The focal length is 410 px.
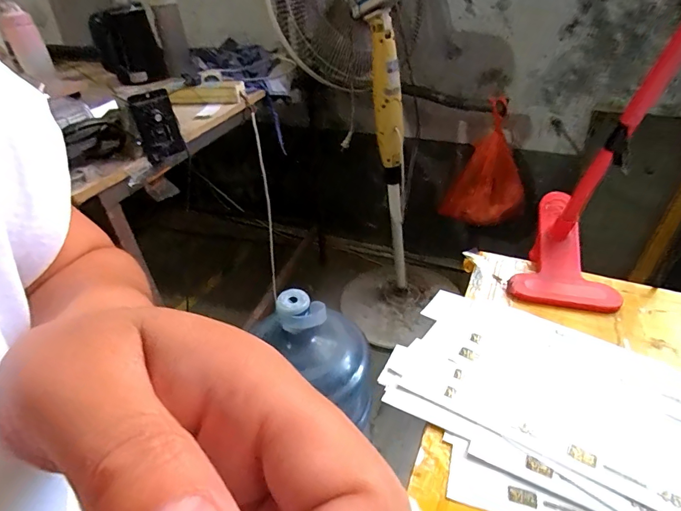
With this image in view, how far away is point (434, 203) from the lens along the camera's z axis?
1306 millimetres

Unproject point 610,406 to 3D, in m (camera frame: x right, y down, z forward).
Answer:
(0.145, 0.081, 0.218)

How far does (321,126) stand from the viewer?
1.358 meters

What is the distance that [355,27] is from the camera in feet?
3.130

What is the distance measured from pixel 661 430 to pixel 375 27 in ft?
3.072

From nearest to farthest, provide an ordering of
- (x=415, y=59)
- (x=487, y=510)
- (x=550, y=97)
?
(x=487, y=510) < (x=550, y=97) < (x=415, y=59)

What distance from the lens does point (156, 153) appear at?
63.1 centimetres

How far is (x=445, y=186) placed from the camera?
128.0cm

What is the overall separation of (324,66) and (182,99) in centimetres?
35.3

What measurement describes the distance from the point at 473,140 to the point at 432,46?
0.309 meters

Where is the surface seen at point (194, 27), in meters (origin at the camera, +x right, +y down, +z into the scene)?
(-0.504, -0.785, 1.397)

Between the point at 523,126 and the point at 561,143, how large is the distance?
113 millimetres

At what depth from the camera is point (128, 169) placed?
1.973ft

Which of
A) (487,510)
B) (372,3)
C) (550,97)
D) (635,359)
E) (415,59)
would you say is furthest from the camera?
(415,59)

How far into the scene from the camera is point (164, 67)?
1.045 meters

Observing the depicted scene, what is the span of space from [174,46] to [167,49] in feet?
0.071

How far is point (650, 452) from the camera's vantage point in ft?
0.651

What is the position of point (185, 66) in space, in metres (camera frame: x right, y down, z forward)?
(-0.401, -0.488, 1.046)

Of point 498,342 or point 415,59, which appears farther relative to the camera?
point 415,59

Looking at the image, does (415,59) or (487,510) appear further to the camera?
(415,59)

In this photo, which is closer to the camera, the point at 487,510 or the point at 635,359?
the point at 487,510

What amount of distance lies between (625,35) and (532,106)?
0.786 feet

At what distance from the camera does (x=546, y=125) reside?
1.131 meters
